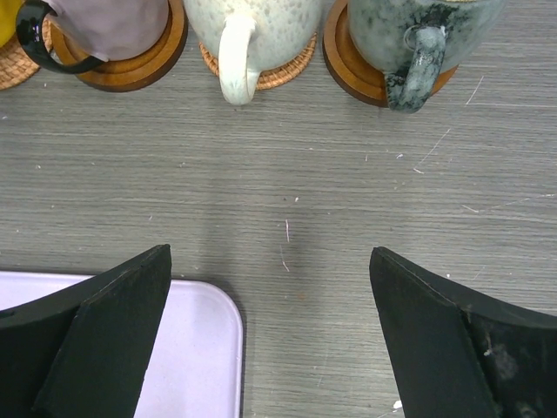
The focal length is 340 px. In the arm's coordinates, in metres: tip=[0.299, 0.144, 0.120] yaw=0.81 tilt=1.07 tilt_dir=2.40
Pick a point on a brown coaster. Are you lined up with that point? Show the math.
Brown coaster: pixel (351, 71)
Spot straight below the gripper: (277, 264)
Error right in the image ≈ 0.059 m
Error up in the image ≈ 0.147 m
Image right, in the arm's axes = (cos(yaw), sin(yaw)) = (cos(0.81), sin(0.81)) = (0.689, 0.724)
Image up, in the arm's axes = (-sin(yaw), cos(yaw)) = (-0.724, 0.689)
Move = error right * image right + error up * image up = 0.059 * (0.689, 0.724) + 0.147 * (-0.724, 0.689) = (-0.066, 0.144) m
Goal = tip + move = (0.299, 0.144) + (-0.066, 0.144) = (0.233, 0.288) m
Length of the move = sqrt((-0.066)^2 + 0.144^2) = 0.158 m
Lined up (within 0.02 m)? 0.158 >= 0.02, so no
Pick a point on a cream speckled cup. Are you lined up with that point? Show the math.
Cream speckled cup: pixel (254, 37)
Spot straight below the gripper: (277, 264)
Error right in the image ≈ -0.009 m
Error up in the image ≈ 0.132 m
Image right, in the arm's axes = (cos(yaw), sin(yaw)) = (cos(0.81), sin(0.81)) = (0.689, 0.724)
Image up, in the arm's axes = (-sin(yaw), cos(yaw)) = (-0.724, 0.689)
Move = error right * image right + error up * image up = -0.009 * (0.689, 0.724) + 0.132 * (-0.724, 0.689) = (-0.102, 0.084) m
Goal = tip + move = (0.299, 0.144) + (-0.102, 0.084) = (0.197, 0.228) m
Length of the move = sqrt((-0.102)^2 + 0.084^2) = 0.132 m
Lined up (within 0.02 m)? 0.132 >= 0.02, so no
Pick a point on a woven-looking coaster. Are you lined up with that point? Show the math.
Woven-looking coaster: pixel (275, 77)
Spot straight below the gripper: (277, 264)
Error right in the image ≈ 0.000 m
Error up in the image ≈ 0.145 m
Image right, in the arm's axes = (cos(yaw), sin(yaw)) = (cos(0.81), sin(0.81)) = (0.689, 0.724)
Image up, in the arm's axes = (-sin(yaw), cos(yaw)) = (-0.724, 0.689)
Move = error right * image right + error up * image up = 0.000 * (0.689, 0.724) + 0.145 * (-0.724, 0.689) = (-0.105, 0.100) m
Goal = tip + move = (0.299, 0.144) + (-0.105, 0.100) = (0.194, 0.244) m
Length of the move = sqrt((-0.105)^2 + 0.100^2) = 0.145 m
Lined up (within 0.02 m)? 0.145 >= 0.02, so no
